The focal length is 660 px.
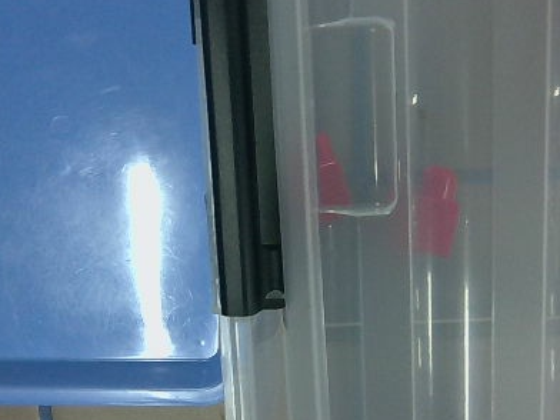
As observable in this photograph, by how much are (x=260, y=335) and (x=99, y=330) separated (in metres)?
0.218

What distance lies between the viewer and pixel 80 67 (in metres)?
0.451

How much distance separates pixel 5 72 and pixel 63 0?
0.205 ft

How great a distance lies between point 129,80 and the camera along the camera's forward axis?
452 mm

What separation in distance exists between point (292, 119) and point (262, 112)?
1.4 centimetres

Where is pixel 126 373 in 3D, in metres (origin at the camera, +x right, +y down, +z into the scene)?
(-0.112, 0.119, 0.474)

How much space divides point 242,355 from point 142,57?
23.7 cm

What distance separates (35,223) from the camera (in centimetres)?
46.6

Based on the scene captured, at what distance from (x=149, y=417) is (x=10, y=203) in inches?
7.35

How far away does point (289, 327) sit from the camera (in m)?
0.298

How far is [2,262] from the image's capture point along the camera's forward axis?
0.470m

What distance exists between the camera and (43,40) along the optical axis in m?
0.448

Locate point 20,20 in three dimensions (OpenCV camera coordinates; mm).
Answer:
(-173, -126, 446)

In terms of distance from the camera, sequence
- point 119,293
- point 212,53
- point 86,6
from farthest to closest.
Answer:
point 119,293, point 86,6, point 212,53

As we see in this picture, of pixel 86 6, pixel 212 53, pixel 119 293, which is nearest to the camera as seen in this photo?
pixel 212 53

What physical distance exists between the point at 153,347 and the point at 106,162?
0.455 feet

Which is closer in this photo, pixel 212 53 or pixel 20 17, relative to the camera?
pixel 212 53

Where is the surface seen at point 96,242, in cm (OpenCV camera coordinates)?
(-13.1, 2.3, 46.8)

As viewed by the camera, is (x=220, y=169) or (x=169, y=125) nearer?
(x=220, y=169)

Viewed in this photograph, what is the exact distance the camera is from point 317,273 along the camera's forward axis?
0.958 ft

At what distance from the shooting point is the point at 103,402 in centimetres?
46.4

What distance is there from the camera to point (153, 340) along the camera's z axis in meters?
0.479

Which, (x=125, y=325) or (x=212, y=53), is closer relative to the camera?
(x=212, y=53)
